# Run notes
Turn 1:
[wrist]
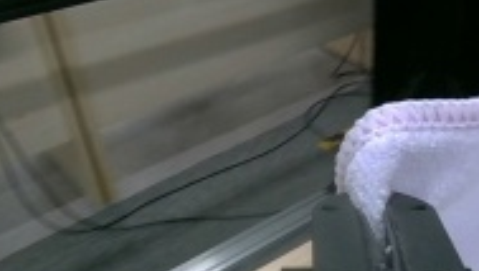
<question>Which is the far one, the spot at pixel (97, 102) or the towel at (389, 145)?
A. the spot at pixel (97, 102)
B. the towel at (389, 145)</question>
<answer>A.</answer>
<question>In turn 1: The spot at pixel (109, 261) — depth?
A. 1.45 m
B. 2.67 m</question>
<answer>A.</answer>
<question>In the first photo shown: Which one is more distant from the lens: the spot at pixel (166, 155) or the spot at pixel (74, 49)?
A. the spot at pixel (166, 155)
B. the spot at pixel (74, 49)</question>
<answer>A.</answer>
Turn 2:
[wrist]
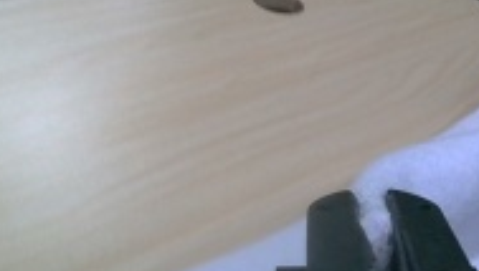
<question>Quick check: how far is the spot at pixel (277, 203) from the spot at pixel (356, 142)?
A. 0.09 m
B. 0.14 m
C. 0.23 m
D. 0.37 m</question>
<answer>A.</answer>
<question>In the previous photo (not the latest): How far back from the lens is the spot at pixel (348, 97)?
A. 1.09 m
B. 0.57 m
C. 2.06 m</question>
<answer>C.</answer>
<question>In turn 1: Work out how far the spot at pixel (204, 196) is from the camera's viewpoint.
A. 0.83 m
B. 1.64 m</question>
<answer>B.</answer>
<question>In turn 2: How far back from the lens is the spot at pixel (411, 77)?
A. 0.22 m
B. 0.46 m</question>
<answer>B.</answer>
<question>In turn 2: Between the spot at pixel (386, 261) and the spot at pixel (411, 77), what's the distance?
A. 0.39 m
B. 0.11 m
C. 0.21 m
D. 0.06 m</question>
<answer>A.</answer>
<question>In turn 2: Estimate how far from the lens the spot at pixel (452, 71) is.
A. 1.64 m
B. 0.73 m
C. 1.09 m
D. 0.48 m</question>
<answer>D.</answer>
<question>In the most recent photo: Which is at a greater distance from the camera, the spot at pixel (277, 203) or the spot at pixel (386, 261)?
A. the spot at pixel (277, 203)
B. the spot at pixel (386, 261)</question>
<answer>A.</answer>
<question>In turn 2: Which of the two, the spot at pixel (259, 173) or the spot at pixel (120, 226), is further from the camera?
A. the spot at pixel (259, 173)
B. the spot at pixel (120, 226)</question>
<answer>A.</answer>
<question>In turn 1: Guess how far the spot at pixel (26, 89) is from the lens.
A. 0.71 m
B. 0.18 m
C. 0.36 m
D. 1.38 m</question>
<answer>D.</answer>
